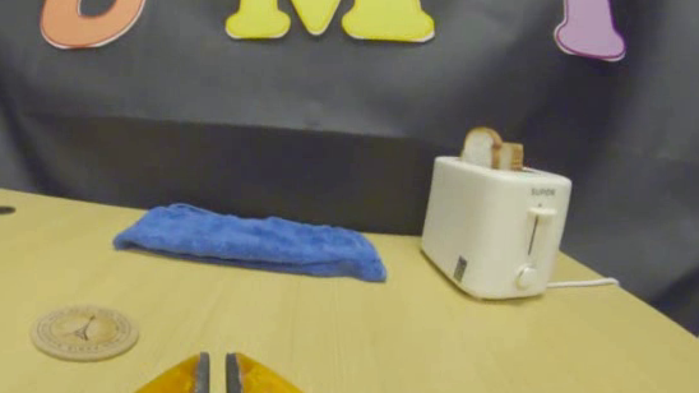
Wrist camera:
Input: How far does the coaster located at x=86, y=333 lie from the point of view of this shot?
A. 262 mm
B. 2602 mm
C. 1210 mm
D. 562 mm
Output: A
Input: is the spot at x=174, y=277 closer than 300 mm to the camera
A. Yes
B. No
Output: B
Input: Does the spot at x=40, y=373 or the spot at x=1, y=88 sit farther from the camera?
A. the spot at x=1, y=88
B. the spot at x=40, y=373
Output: A
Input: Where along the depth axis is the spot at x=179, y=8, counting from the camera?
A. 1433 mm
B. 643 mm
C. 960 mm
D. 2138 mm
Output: B
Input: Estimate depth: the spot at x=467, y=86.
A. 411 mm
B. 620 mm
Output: B
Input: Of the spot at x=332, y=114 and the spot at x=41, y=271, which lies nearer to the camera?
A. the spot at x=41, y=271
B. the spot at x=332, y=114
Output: A
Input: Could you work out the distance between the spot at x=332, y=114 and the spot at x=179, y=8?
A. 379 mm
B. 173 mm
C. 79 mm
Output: A
